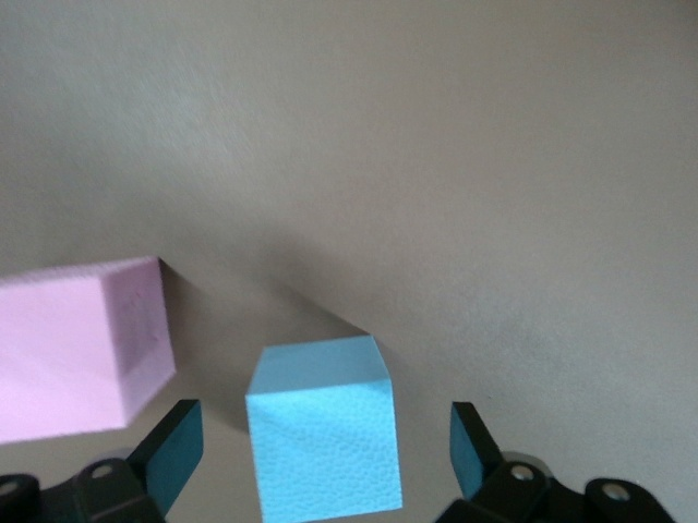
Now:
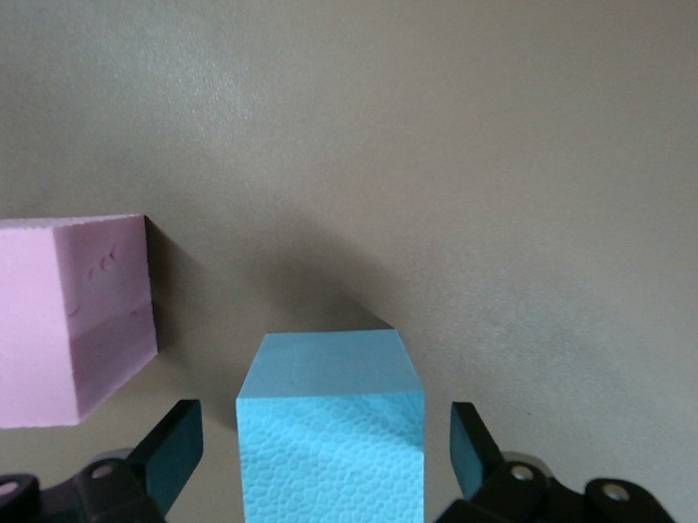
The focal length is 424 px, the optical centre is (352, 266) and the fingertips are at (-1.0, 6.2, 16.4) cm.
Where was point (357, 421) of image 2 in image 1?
[341, 406]
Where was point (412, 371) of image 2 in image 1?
[383, 365]
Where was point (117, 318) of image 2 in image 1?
[144, 344]
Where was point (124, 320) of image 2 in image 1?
[150, 345]
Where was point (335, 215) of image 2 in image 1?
[314, 245]
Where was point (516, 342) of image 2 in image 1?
[473, 339]
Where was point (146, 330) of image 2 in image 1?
[165, 352]
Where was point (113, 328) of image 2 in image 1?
[143, 351]
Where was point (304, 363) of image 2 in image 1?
[298, 366]
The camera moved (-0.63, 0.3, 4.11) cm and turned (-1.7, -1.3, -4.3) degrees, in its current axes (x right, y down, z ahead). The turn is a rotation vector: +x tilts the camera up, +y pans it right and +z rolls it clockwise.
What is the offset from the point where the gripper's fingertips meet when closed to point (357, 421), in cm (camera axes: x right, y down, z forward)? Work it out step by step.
Match in image 1: (341, 406)
Lens distortion: small
With the camera's turn undone = (341, 406) rotated by (1.7, 1.3, 4.3) degrees = (341, 391)
Disparity in y = 391 - 421 = -30 px
Pixels from centre = 391 - 266 = 125 px
Depth = (focal length * move down - pixels from centre * move ahead) / disparity = (424 * 0.3 - 125 * 4.11) / (-30) = (127.2 - 513.75) / (-30) = -386.55 / (-30) = 12.9 cm
Right of the camera = (x - centre x) * depth / focal length = (357 - 352) * 12.9 / 424 = 0.2 cm
Down from the camera = (y - centre y) * depth / focal length = (421 - 266) * 12.9 / 424 = 4.7 cm
Offset = (right, down, depth) - fingertips = (0.2, 4.7, 12.9) - (-1.0, 6.2, 16.4) = (1.2, -1.5, -3.5) cm
If I closed now, would that point be between the fingertips? maybe
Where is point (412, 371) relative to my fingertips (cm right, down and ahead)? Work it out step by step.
Match in image 1: (383, 365)
Lens distortion: small
With the camera's turn undone = (383, 365) rotated by (1.7, 1.3, 4.3) degrees = (385, 354)
Disparity in x = 385 - 412 = -27 px
Pixels from centre = 385 - 352 = 33 px
Depth = (focal length * move right - pixels from centre * move ahead) / disparity = (424 * (-0.63) - 33 * 4.11) / (-27) = (-267.12 - 135.63) / (-27) = -402.75 / (-27) = 14.9 cm
Right of the camera = (x - centre x) * depth / focal length = (412 - 352) * 14.9 / 424 = 2.1 cm
Down from the camera = (y - centre y) * depth / focal length = (371 - 266) * 14.9 / 424 = 3.7 cm
Offset = (right, down, depth) - fingertips = (2.1, 3.7, 14.9) - (-1.0, 6.2, 16.4) = (3.1, -2.5, -1.5) cm
If I closed now, would that point be between the fingertips? no
